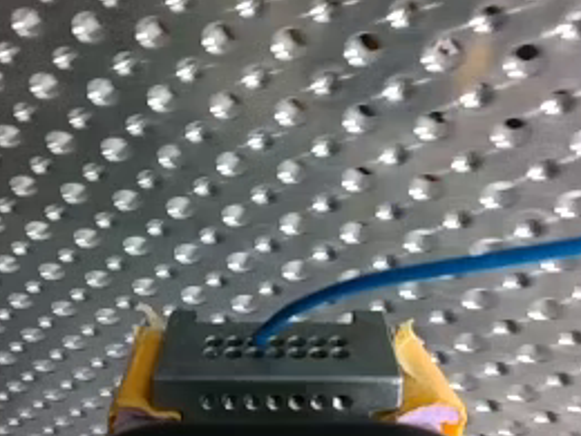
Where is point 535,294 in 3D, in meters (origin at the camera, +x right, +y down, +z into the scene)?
(0.077, 0.024, 0.213)

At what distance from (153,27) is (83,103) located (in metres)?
0.04

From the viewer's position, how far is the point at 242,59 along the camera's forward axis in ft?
0.63

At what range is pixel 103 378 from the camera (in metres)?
0.30

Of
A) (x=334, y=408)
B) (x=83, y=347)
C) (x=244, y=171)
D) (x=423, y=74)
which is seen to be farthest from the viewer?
(x=83, y=347)

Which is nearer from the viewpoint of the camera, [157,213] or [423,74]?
[423,74]

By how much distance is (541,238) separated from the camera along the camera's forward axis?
20.2 cm

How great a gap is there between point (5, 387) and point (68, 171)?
0.15m

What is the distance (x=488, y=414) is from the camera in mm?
249

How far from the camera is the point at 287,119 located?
19.9cm

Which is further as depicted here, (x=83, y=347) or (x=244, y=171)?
(x=83, y=347)

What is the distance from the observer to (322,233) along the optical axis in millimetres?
220

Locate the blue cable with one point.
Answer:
(503, 260)

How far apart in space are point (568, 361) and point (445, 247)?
2.35 inches

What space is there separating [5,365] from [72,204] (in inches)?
4.57

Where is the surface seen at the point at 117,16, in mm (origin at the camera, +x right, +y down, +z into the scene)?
(-49, -57, 194)

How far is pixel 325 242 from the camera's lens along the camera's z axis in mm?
222

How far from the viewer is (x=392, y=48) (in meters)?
0.18
